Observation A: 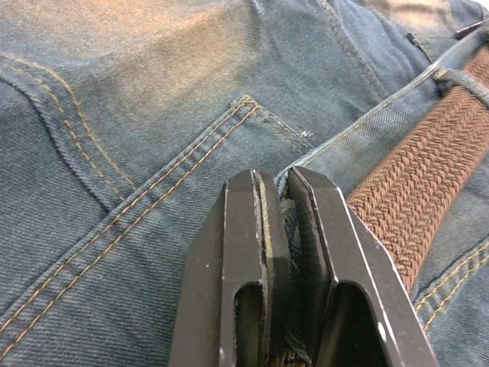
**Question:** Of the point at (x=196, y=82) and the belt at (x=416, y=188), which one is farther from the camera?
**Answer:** point at (x=196, y=82)

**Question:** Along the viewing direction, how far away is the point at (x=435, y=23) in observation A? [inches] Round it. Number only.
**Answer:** 8

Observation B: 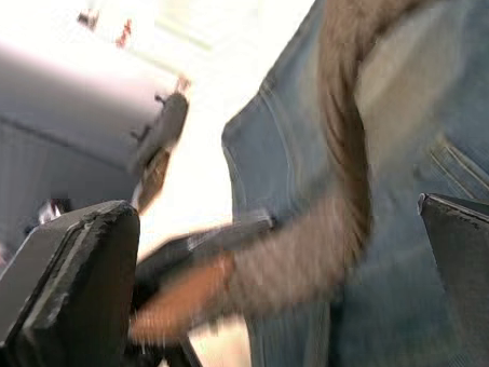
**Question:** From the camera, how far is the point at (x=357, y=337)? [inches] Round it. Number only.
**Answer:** 8

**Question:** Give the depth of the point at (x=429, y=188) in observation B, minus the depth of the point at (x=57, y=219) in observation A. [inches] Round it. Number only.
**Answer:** 4

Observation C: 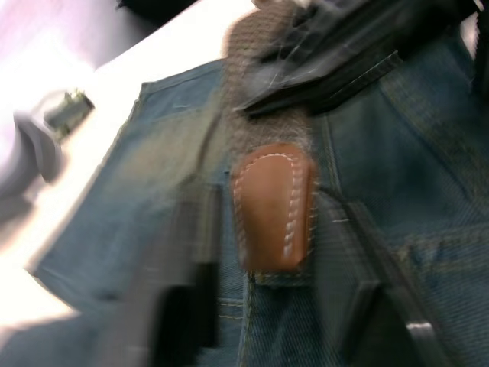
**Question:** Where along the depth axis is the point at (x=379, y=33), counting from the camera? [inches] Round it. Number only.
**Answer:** 4

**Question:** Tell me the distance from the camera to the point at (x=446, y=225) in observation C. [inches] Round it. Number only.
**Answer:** 5

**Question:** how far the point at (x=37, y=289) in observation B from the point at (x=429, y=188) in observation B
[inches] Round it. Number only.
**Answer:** 7

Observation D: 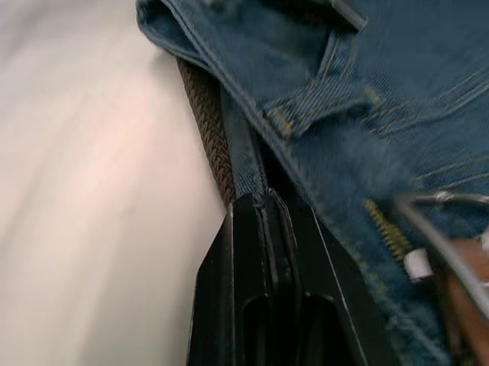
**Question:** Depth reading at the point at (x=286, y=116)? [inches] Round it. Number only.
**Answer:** 4

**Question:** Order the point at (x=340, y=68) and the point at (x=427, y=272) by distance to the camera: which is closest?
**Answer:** point at (x=427, y=272)

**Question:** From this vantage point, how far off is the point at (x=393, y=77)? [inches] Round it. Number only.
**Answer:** 6

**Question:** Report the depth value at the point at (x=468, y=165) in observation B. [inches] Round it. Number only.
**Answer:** 7

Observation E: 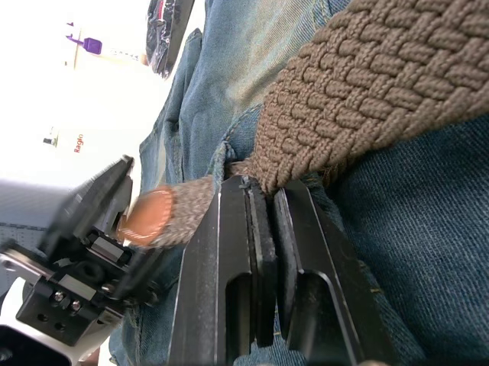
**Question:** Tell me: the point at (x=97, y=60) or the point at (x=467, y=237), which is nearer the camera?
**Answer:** point at (x=467, y=237)

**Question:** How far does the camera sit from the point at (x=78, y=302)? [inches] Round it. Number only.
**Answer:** 7

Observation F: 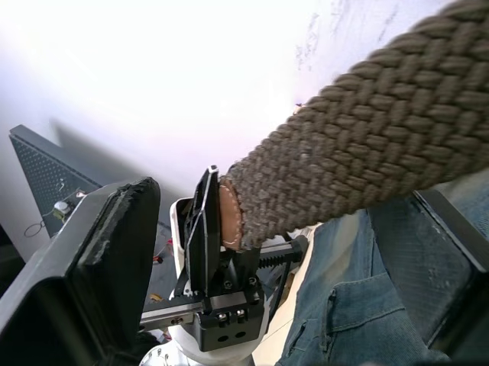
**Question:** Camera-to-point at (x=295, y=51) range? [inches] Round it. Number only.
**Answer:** 27

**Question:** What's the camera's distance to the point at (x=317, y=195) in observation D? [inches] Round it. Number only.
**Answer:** 4

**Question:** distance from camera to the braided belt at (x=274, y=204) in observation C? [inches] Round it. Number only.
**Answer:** 4

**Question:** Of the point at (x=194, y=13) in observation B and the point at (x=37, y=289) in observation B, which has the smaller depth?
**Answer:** point at (x=37, y=289) in observation B

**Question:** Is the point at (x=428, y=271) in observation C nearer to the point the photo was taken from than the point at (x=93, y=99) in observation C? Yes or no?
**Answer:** yes

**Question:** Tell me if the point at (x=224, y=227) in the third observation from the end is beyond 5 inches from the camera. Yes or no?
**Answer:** no

